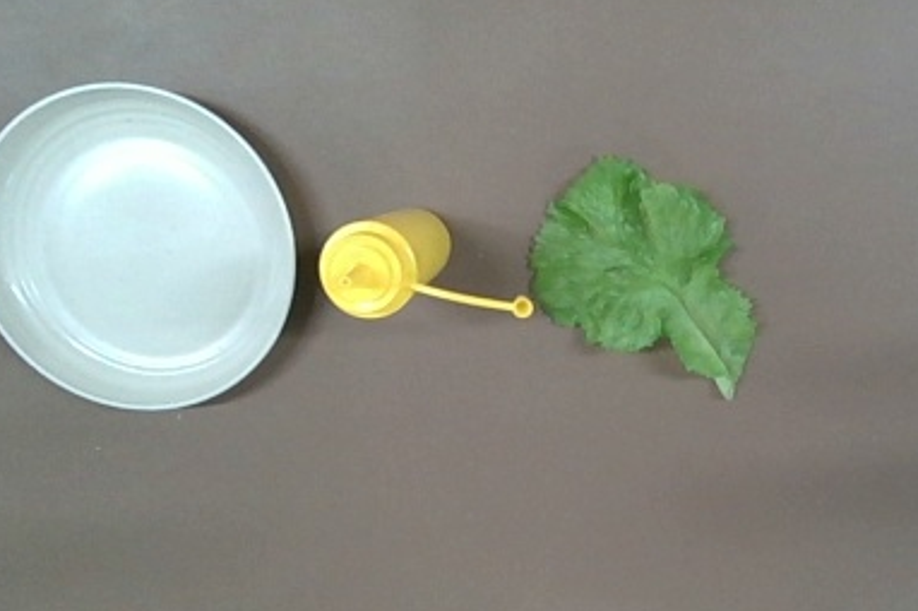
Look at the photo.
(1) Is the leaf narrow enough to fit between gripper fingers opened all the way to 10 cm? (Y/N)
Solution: N.
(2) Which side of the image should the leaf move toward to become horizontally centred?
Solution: Left.
